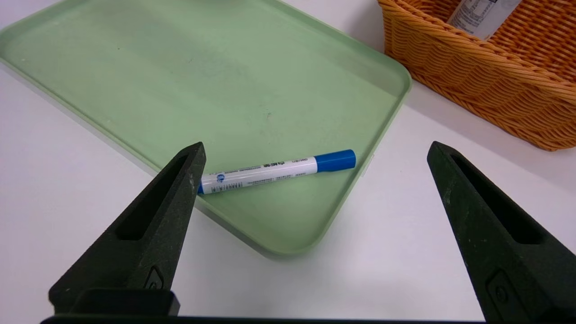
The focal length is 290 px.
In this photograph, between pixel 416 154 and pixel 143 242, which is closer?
pixel 143 242

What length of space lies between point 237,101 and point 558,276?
28.0 cm

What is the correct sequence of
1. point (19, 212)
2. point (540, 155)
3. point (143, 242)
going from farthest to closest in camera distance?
point (540, 155) > point (19, 212) > point (143, 242)

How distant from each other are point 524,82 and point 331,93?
0.175 metres

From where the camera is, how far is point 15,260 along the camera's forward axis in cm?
21.1

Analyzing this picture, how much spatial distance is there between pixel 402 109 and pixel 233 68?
0.195 m

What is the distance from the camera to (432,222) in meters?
0.264

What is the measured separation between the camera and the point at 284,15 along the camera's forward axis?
378 millimetres

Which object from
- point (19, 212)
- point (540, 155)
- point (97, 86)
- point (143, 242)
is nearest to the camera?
point (143, 242)

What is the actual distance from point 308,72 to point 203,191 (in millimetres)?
184

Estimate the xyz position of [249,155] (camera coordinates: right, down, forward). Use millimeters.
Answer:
(-38, -9, 274)

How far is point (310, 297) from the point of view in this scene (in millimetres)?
221

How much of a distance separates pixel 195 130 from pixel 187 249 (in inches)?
4.46

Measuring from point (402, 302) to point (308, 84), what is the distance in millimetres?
230

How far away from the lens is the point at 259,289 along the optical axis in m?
0.220

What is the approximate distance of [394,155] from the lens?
0.968ft

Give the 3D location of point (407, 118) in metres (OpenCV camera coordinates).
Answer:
(0.130, -0.051, 0.322)

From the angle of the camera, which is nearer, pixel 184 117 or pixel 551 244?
pixel 551 244

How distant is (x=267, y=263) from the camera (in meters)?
0.230

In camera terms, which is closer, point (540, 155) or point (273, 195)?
point (273, 195)

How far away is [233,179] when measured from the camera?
9.57 inches

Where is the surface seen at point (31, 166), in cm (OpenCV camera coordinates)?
(-22.0, 0.2, 24.6)

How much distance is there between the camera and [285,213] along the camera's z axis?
9.84 inches
